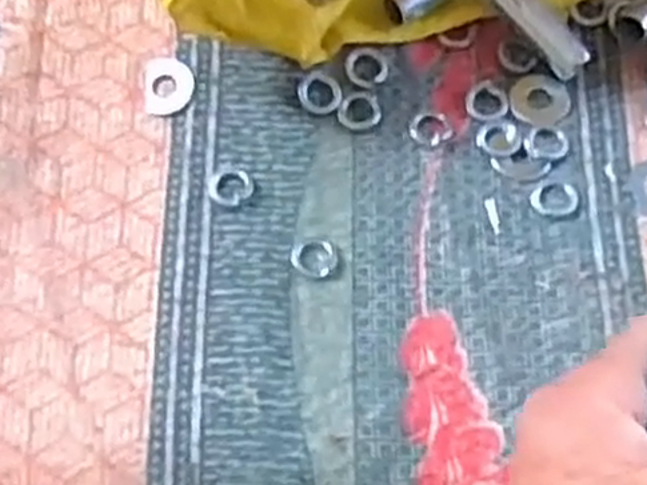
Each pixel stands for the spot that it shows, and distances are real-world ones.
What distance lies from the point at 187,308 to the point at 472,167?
0.318ft

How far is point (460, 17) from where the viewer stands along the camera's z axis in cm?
31.3

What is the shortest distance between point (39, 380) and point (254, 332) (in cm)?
6.2

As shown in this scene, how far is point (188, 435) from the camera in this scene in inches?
10.31

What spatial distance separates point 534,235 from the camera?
0.949ft

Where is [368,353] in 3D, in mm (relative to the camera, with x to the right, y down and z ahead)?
(13, 32, 274)

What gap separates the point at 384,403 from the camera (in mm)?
268

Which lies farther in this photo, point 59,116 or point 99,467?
point 59,116

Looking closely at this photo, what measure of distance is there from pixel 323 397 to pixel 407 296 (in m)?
0.039

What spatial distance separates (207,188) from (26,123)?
60 mm

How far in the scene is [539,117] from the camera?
0.305 metres

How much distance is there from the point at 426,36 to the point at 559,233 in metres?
0.077

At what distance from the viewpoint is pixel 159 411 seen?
0.264 metres

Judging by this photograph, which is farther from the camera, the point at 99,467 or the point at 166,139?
the point at 166,139

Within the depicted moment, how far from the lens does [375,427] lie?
26.5 cm

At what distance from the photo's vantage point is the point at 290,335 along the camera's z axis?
0.275 meters

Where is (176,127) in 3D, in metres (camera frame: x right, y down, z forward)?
(-0.045, -0.036, 0.297)

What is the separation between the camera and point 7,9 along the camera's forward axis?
30.6 centimetres

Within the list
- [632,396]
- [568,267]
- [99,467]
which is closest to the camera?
[632,396]

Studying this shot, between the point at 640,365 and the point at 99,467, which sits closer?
the point at 640,365

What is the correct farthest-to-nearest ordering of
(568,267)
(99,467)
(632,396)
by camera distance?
(568,267) > (99,467) > (632,396)

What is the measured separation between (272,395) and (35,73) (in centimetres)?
12.6

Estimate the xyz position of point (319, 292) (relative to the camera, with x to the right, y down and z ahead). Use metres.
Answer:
(-0.001, 0.015, 0.280)
